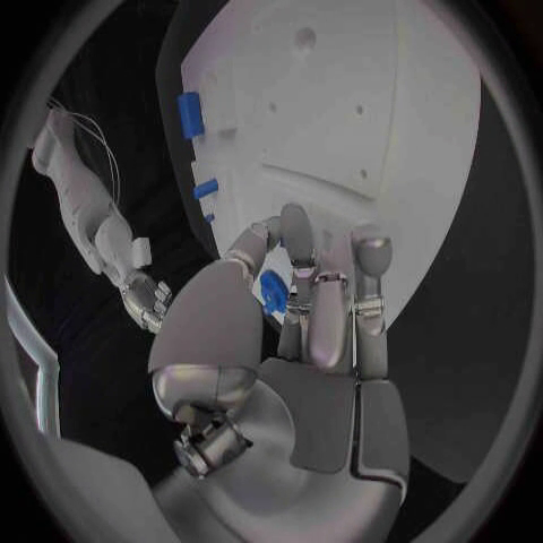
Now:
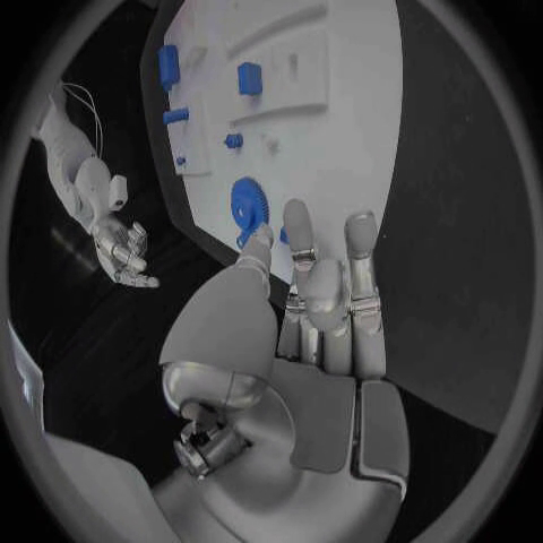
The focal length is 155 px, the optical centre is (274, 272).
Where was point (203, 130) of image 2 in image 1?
[231, 211]
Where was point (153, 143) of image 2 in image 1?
[173, 165]
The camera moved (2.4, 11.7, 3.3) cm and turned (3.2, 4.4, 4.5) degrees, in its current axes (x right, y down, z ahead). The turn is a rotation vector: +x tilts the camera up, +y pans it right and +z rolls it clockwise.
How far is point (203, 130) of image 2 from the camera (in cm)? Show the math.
Same point in image 1: (231, 211)
Lens distortion: too large to triangulate
Depth ≈ 18.2 cm
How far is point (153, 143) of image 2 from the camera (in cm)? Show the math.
Same point in image 1: (173, 165)
Lens distortion: too large to triangulate
Depth ≈ 35.3 cm
